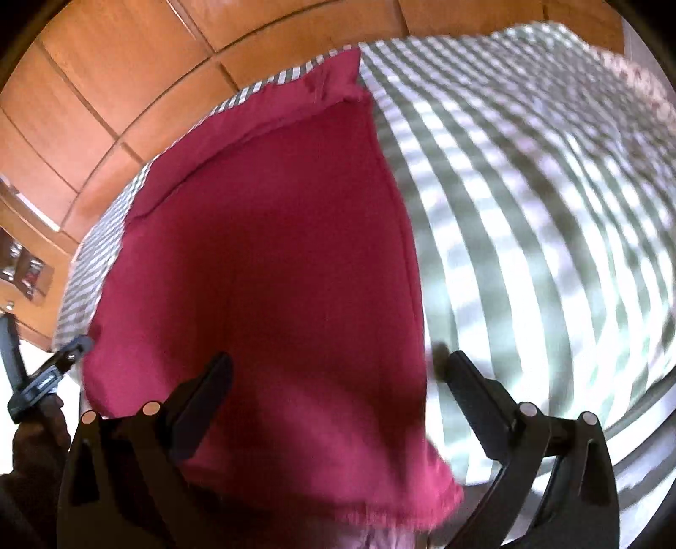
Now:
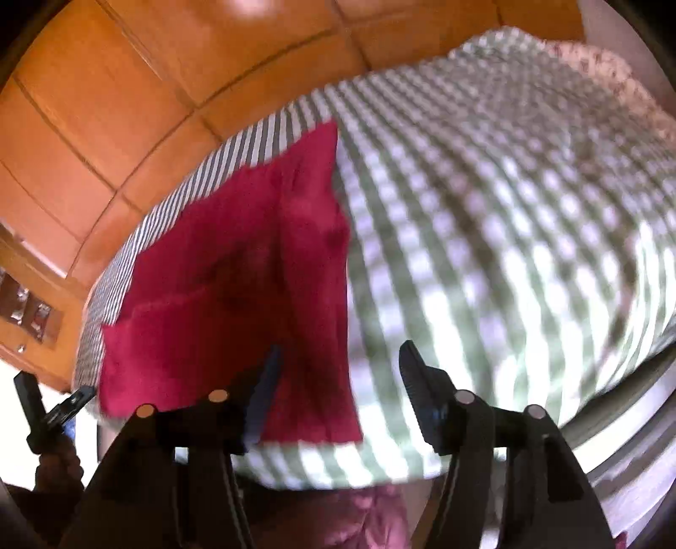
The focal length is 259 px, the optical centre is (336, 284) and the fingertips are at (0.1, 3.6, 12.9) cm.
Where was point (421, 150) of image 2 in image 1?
[476, 108]
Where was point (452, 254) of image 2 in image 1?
[529, 216]
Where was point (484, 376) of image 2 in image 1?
[564, 361]
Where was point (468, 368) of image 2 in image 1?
[548, 352]
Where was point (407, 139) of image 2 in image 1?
[459, 96]
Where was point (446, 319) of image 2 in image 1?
[527, 290]
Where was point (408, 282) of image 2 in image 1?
[483, 241]
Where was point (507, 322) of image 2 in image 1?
[589, 302]
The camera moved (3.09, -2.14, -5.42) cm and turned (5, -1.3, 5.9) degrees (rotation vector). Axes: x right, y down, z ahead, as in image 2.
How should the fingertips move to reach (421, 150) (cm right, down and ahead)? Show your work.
In image 1: (476, 108)
Lens distortion: too large to triangulate
Depth ≈ 24.6 cm
Right of the camera ≈ 9.3 cm
Down from the camera ≈ -14.7 cm
Offset = (right, down, depth) - fingertips = (9.3, -14.7, 24.6) - (0.1, 3.6, 12.9) = (9.2, -18.3, 11.7) cm
Between the fingers? no
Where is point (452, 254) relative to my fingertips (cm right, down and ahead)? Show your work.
In image 1: (529, 216)
Lens distortion: too large to triangulate
Depth ≈ 17.5 cm
Right of the camera ≈ 8.5 cm
Down from the camera ≈ -2.2 cm
Offset = (right, down, depth) - fingertips = (8.5, -2.2, 17.5) - (0.1, 3.6, 12.9) = (8.4, -5.8, 4.6) cm
Between the fingers? no
